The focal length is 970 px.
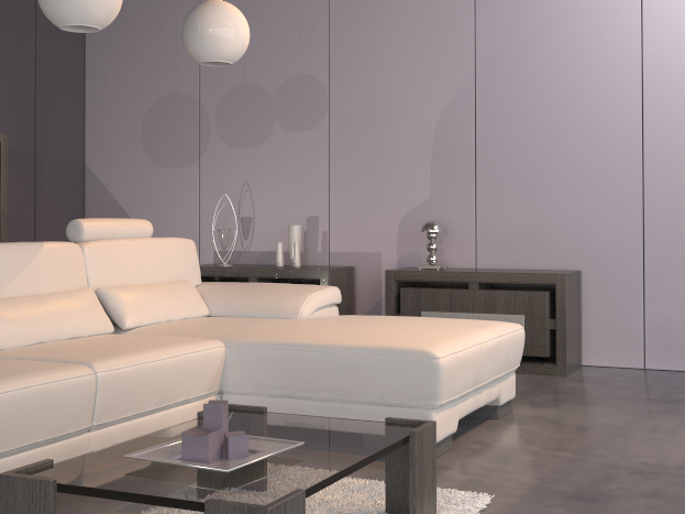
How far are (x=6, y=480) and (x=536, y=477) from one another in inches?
67.0

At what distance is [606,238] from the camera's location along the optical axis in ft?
18.1

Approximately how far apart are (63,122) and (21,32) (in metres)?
0.69

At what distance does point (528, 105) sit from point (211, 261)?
243 centimetres

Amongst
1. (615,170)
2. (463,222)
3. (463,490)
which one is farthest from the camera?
(463,222)

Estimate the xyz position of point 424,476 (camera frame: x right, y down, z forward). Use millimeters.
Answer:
(227, 596, 2687)

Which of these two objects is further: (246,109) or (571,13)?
(246,109)

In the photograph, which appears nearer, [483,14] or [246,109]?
[483,14]

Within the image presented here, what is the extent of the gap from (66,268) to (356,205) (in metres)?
2.55

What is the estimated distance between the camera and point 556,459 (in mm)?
3446

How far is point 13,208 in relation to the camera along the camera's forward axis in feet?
21.7

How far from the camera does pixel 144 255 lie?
175 inches

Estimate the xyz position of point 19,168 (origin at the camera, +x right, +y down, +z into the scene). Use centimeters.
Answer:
(-216, -59, 664)

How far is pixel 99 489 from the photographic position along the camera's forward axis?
2167 mm

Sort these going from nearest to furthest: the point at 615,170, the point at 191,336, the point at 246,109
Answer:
1. the point at 191,336
2. the point at 615,170
3. the point at 246,109

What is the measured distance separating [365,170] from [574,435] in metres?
2.78

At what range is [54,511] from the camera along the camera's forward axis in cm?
222

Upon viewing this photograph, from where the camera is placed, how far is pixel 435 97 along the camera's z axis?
5.94 metres

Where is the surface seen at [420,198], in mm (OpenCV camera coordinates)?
(485, -362, 6013)

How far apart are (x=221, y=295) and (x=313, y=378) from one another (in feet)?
3.63

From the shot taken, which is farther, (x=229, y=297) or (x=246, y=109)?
(x=246, y=109)

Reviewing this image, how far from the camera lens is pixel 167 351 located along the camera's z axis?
3.50 meters

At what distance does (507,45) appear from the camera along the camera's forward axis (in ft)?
18.8
